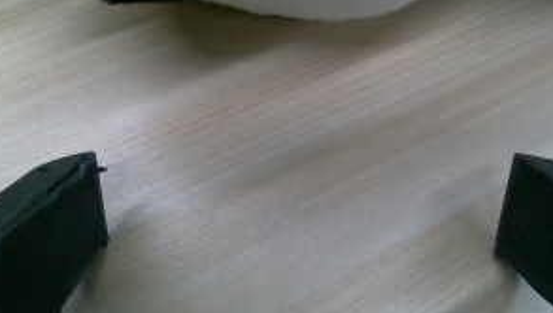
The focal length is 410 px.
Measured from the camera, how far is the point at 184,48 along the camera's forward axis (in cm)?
12.1

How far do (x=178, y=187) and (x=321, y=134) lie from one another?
4.0cm

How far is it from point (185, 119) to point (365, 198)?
2.03 inches

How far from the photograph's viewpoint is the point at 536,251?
7.8cm

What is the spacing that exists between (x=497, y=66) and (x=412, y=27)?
2.7cm

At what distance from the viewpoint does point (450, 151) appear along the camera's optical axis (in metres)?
0.109

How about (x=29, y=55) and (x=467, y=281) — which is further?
(x=29, y=55)

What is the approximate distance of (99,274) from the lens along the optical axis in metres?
0.093

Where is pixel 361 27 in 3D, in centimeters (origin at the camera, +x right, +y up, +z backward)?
(2.6, 4.0, -12.6)

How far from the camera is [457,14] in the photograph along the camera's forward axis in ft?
0.425

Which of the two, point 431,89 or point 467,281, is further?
point 431,89

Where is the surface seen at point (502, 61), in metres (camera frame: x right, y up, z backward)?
(0.067, 0.028, -0.122)

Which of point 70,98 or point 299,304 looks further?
point 70,98

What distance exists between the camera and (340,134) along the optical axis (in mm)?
110

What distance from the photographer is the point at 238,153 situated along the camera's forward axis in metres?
0.107

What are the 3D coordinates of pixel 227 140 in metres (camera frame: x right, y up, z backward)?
(-0.013, 0.004, -0.109)

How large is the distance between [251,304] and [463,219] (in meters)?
0.055

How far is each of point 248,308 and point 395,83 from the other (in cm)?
7.3

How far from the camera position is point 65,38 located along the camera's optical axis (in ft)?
0.399

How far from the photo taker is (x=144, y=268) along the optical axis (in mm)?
94

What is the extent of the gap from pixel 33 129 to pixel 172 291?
59 mm
